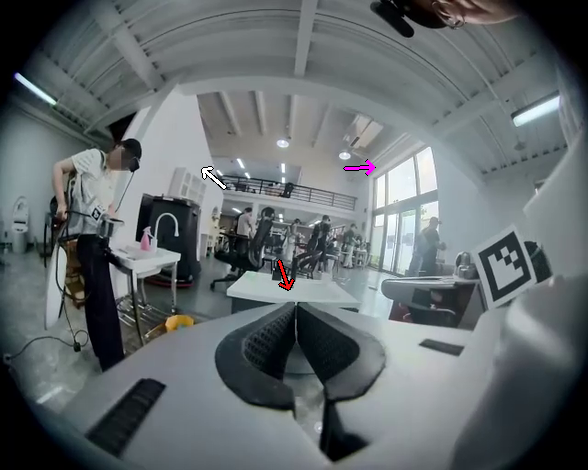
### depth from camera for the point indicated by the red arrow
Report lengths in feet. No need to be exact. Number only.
3

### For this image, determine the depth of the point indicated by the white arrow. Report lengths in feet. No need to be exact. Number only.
10

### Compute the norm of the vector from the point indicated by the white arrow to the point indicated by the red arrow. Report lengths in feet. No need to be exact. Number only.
13

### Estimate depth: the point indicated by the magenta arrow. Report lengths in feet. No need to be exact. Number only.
18

